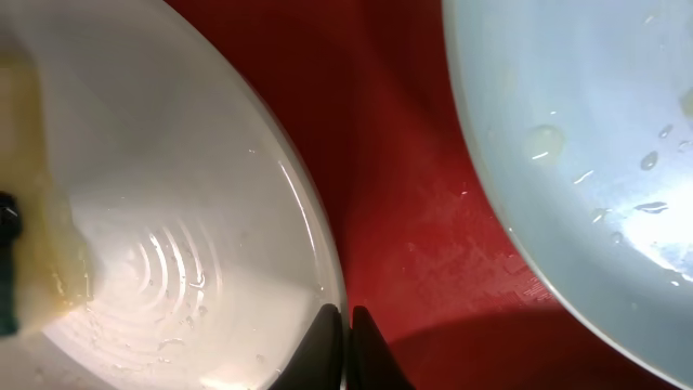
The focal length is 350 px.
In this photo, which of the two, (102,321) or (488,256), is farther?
(102,321)

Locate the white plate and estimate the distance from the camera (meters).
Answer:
(164, 249), 0.116 meters

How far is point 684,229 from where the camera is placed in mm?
75

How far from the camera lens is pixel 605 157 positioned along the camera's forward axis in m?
0.073

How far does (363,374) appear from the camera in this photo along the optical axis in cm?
6.0

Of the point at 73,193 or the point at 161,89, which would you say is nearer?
the point at 161,89

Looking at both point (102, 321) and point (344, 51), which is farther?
point (102, 321)

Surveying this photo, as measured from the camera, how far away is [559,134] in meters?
0.070

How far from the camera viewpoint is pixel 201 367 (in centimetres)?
13.1

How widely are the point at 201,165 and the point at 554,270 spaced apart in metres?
0.093

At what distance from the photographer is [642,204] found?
0.247ft

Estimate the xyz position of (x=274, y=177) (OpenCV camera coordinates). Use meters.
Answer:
(-0.019, -0.005, 0.097)

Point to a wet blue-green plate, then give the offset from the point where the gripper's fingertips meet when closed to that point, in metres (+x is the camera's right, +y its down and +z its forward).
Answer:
(585, 130), offset (0.050, -0.048, -0.023)

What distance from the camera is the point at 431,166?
0.088 m

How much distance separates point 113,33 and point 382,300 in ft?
0.344

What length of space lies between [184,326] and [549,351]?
0.118m

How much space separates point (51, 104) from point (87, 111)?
1.3 cm

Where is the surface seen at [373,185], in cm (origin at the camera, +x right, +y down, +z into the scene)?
(0.8, -0.2, 9.4)

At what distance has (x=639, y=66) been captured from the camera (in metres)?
0.067

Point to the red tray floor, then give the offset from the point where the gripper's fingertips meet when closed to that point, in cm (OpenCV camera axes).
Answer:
(412, 218), offset (1.9, -2.8, -0.1)
